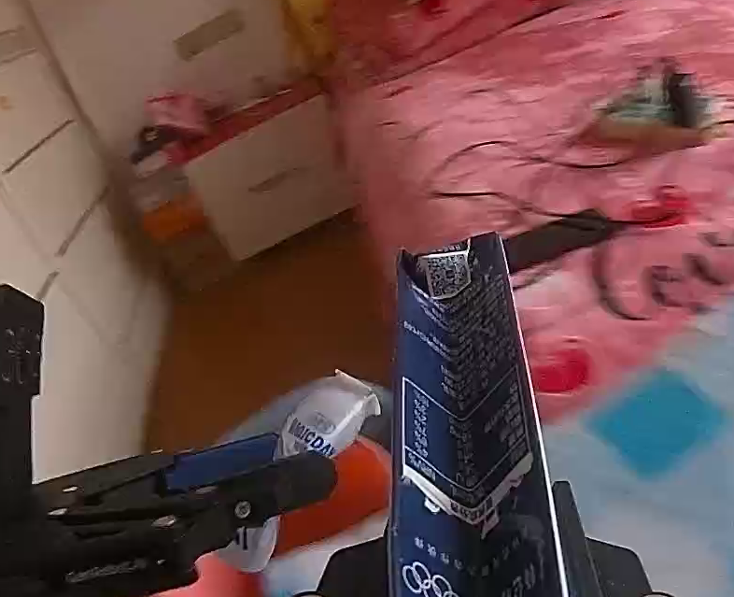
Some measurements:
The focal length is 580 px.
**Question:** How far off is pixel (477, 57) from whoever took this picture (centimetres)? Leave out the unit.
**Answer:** 136.3

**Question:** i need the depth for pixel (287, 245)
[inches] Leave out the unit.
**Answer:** 80.1

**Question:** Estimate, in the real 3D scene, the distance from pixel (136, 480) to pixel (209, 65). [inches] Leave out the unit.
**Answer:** 80.6

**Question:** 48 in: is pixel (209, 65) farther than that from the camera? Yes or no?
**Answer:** yes

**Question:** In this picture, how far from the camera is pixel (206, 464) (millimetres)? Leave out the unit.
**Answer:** 246

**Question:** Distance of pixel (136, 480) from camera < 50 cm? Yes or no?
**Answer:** yes

